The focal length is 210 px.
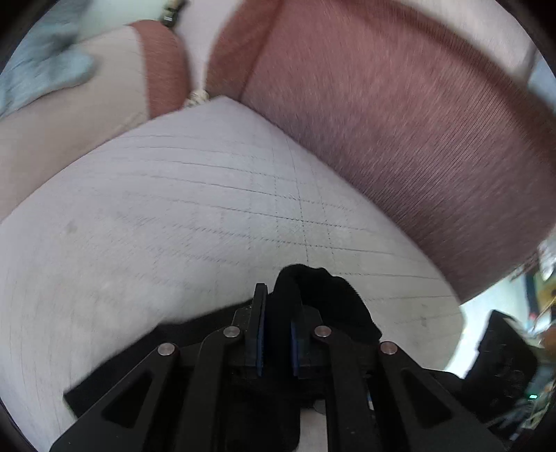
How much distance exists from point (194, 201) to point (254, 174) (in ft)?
0.32

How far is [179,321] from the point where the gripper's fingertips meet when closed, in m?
0.12

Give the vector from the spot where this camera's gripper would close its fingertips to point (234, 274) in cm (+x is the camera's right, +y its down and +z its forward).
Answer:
(-4.4, 1.0, 8.6)

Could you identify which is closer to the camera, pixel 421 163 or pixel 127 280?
pixel 127 280

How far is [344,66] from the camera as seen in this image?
0.949ft

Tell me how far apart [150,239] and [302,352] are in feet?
0.68

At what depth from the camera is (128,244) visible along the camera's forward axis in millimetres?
197

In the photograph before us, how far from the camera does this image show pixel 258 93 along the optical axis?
43.6cm

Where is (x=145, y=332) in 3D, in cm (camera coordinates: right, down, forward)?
(-12.7, 9.7, 16.0)

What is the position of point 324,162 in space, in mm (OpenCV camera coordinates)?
(96, -141, 403)

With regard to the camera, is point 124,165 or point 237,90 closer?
point 124,165

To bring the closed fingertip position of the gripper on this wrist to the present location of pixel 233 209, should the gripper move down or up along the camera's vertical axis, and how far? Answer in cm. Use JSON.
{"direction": "up", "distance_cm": 6.3}

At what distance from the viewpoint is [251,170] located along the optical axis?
30.1cm

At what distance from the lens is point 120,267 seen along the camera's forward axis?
0.598 ft

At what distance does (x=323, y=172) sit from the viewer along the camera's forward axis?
35.2cm

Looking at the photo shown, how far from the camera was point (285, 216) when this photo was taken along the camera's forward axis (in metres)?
0.27

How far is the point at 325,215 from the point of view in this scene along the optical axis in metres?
0.29

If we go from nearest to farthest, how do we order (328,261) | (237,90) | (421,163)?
(328,261) < (421,163) < (237,90)

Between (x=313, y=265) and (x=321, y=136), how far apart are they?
0.27 meters

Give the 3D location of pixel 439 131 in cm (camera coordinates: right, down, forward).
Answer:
(26.0, -16.1, 23.8)

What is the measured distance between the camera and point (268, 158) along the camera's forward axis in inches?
12.92

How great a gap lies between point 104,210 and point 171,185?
0.10 m

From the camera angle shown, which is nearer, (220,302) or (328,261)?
(220,302)

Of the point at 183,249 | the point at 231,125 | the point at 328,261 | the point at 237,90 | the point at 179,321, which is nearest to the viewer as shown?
the point at 179,321

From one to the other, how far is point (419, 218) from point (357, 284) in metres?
0.19

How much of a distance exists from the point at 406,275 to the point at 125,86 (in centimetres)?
57.4

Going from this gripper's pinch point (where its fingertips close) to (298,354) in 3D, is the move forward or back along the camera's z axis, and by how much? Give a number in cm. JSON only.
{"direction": "back", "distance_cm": 6.0}
